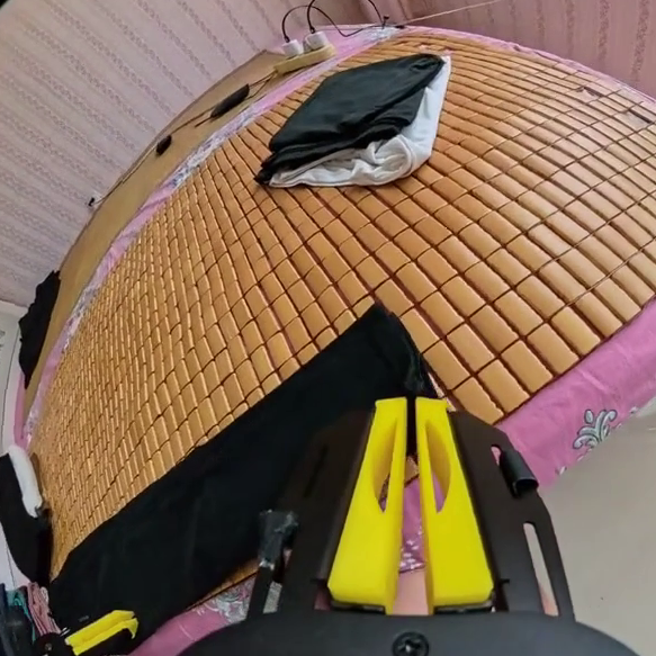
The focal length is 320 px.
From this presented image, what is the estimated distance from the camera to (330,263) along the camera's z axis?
32.6cm

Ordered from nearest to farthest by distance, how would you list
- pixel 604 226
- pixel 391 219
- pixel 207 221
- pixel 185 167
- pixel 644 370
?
pixel 644 370 < pixel 604 226 < pixel 391 219 < pixel 207 221 < pixel 185 167

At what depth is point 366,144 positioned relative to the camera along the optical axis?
0.353 m

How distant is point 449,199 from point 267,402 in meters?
0.259

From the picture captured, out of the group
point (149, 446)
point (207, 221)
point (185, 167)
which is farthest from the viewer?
point (185, 167)

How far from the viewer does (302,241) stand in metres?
0.366

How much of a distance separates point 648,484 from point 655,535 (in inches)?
4.95

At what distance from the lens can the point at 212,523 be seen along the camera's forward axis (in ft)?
0.872

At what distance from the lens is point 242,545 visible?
246 mm

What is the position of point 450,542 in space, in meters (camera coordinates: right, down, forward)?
(0.025, 0.047, 0.054)

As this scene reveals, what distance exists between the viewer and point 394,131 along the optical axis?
12.90 inches

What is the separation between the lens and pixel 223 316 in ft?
1.264

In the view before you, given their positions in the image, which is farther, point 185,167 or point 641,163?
point 185,167

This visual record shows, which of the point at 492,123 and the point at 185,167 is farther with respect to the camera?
the point at 185,167

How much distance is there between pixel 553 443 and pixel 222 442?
0.960ft

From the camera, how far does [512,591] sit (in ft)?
0.128

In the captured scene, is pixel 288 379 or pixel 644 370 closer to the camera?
pixel 644 370

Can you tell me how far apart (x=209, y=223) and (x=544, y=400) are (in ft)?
1.761

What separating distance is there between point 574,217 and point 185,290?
499 millimetres

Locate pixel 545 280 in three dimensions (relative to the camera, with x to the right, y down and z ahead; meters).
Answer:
(0.163, -0.045, 0.207)

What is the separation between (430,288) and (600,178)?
8.41 inches

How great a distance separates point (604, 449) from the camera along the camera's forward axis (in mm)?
471

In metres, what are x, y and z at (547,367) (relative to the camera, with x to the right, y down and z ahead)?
(0.149, 0.022, 0.181)
